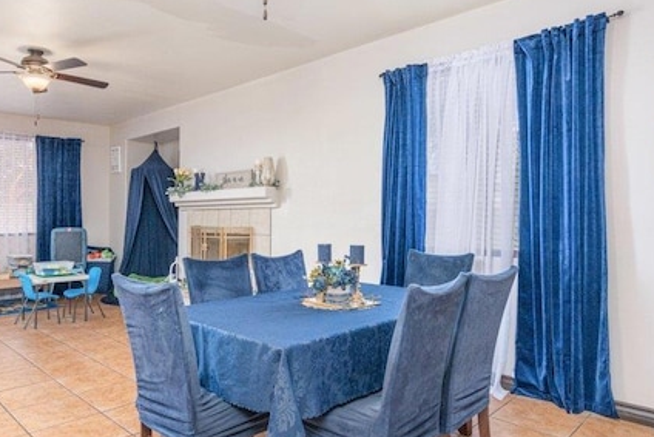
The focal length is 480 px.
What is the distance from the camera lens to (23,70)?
4054 millimetres

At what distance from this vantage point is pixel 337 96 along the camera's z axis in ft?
14.9

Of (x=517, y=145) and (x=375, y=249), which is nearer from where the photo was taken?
(x=517, y=145)

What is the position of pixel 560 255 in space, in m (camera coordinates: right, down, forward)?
(1.45, 0.23, 3.23)

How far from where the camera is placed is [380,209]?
13.7 feet

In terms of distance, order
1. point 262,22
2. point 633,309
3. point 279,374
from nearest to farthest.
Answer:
1. point 279,374
2. point 633,309
3. point 262,22

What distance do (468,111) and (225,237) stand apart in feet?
10.1

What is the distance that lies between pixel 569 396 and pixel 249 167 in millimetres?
3598

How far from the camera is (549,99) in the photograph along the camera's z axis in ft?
10.8

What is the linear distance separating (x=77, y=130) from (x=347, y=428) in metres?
7.06

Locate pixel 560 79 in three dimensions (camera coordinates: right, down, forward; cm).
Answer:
(146, -88, 327)

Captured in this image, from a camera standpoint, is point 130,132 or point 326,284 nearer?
point 326,284

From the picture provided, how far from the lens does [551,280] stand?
3268 mm

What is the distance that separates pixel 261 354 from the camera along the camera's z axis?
1788 mm

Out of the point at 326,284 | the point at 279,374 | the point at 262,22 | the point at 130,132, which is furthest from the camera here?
the point at 130,132

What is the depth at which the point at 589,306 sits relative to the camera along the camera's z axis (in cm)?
315

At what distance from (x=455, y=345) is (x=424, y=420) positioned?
33 cm

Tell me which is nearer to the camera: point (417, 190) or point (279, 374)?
point (279, 374)

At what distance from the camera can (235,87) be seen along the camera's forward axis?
5512 millimetres

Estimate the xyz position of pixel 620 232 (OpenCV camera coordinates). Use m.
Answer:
(1.75, 0.09, 3.14)

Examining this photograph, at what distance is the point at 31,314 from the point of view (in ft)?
18.6

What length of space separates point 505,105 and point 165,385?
287cm

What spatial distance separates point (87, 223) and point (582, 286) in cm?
686
